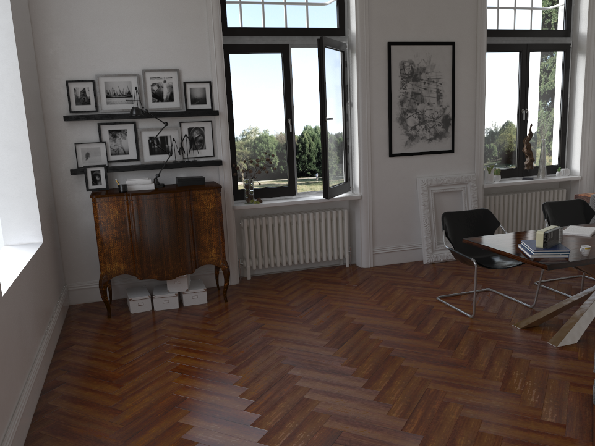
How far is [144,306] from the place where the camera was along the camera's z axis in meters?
5.47

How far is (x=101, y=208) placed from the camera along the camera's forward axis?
202 inches

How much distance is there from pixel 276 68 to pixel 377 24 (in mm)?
1266

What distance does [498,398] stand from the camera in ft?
11.4

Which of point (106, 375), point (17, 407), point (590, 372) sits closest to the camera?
point (17, 407)

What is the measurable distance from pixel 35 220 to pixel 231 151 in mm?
2349

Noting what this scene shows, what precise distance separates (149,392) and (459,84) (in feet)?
16.8

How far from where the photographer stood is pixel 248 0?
241 inches

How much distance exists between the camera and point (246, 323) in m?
5.01

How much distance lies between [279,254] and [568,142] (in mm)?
4385

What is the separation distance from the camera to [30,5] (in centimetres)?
527

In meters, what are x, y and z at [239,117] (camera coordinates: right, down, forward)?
(-0.66, -1.20, 6.29)

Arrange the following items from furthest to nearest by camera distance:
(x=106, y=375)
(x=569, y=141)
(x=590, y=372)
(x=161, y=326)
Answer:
(x=569, y=141)
(x=161, y=326)
(x=106, y=375)
(x=590, y=372)

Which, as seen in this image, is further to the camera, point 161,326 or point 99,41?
point 99,41

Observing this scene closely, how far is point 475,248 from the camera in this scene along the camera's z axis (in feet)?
17.4

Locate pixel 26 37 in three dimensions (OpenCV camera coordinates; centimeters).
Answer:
(-242, -165, 493)

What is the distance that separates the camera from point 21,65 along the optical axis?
4533mm

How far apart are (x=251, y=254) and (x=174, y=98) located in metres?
1.97

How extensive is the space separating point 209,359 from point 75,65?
3250 mm

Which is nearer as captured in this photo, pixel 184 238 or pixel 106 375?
pixel 106 375

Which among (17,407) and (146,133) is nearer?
(17,407)

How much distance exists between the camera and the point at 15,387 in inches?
127

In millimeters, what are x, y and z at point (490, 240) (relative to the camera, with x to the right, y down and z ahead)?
(1604, 147, 4543)
